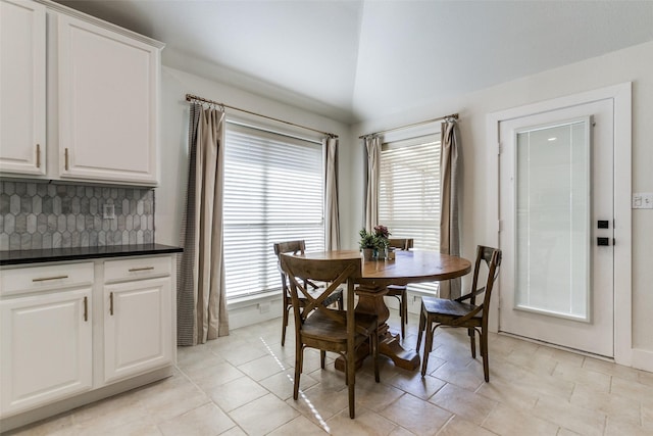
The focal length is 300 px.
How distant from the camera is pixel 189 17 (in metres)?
2.42

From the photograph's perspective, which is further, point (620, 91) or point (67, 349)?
point (620, 91)

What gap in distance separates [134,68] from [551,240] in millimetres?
3813

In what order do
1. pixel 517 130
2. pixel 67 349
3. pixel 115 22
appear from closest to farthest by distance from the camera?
pixel 67 349 → pixel 115 22 → pixel 517 130

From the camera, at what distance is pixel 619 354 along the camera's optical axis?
2.43 meters

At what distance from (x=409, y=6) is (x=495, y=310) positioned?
119 inches

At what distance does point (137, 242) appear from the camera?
2.57 meters

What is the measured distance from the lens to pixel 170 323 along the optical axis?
2.21m

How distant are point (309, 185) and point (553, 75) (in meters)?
2.77

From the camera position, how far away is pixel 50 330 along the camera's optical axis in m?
1.73

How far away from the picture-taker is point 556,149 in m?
2.78

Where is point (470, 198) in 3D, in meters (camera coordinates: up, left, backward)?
(0.21, -1.58, -3.29)

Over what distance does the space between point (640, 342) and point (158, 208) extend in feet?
13.6

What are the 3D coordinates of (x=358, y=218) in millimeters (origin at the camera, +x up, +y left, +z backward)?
(0, -468, -4383)

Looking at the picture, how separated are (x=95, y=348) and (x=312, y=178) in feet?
9.37

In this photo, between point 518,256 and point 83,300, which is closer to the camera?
point 83,300

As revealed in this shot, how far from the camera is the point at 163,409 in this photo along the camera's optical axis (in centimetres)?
185

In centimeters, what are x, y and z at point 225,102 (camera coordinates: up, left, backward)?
(120, 105, -314)

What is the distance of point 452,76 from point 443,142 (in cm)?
68

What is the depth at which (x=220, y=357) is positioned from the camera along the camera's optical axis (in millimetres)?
2535

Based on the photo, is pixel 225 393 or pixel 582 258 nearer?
pixel 225 393

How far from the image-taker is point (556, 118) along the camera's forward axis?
2.74 m

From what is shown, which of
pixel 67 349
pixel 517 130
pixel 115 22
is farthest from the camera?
pixel 517 130
